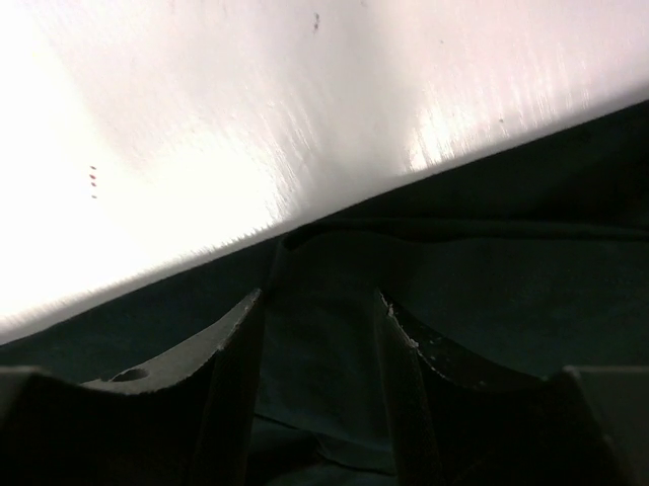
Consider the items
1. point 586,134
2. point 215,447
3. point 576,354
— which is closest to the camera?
point 215,447

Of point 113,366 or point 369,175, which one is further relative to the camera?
point 113,366

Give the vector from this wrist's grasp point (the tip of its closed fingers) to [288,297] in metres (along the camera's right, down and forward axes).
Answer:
(-0.012, 0.001, 0.011)

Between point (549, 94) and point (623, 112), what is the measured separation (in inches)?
0.95

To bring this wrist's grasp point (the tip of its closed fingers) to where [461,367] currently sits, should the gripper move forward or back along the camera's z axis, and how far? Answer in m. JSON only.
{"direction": "back", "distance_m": 0.069}

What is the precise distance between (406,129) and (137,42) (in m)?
0.10

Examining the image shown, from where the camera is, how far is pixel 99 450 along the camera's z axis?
4.7 centimetres

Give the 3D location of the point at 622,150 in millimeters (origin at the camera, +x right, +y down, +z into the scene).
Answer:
(102, -32, 134)

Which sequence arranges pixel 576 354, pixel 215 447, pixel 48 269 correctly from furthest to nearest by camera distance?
pixel 48 269 → pixel 576 354 → pixel 215 447

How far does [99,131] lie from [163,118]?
0.03 meters

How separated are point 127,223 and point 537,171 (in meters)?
0.16

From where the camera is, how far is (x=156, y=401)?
5.4 cm

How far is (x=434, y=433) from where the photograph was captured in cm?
7.2

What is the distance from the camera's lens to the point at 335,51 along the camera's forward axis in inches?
5.28

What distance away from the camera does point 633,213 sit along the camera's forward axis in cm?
13.9

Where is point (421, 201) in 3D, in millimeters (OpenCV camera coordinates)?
(37, -16, 147)

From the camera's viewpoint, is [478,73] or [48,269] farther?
[48,269]

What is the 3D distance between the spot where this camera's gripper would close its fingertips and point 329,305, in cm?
1.2

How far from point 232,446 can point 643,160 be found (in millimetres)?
158

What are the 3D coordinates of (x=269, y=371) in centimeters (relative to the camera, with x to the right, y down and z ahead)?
(-2.3, 5.5, 17.1)

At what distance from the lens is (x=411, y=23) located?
0.13 meters

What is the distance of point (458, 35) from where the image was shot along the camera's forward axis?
0.427ft

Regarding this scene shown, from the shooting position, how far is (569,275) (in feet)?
0.48

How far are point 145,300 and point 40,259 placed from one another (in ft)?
0.17

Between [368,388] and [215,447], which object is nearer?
[215,447]

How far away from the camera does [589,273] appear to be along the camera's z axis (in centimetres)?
14.4

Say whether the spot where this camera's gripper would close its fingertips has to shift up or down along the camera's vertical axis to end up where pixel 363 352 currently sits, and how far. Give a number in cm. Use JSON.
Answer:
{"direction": "down", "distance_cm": 2.5}
